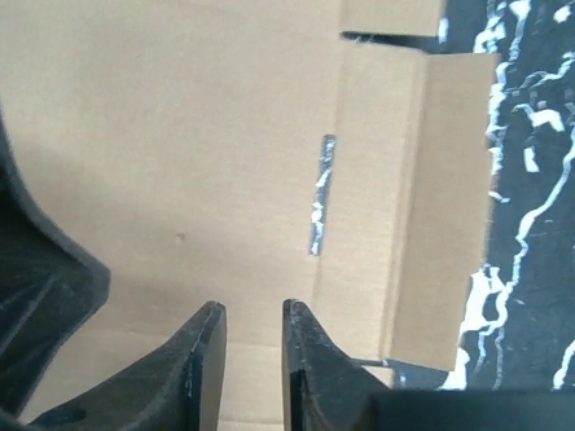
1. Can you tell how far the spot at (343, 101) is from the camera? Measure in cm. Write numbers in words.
twenty-four centimetres
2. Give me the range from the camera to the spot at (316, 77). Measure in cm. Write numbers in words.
twenty-three centimetres
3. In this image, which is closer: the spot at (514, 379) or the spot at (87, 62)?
the spot at (87, 62)
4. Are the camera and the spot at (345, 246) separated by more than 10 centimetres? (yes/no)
yes
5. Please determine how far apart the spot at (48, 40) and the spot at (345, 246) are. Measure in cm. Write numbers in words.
fourteen centimetres
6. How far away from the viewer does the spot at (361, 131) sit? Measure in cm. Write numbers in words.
twenty-four centimetres
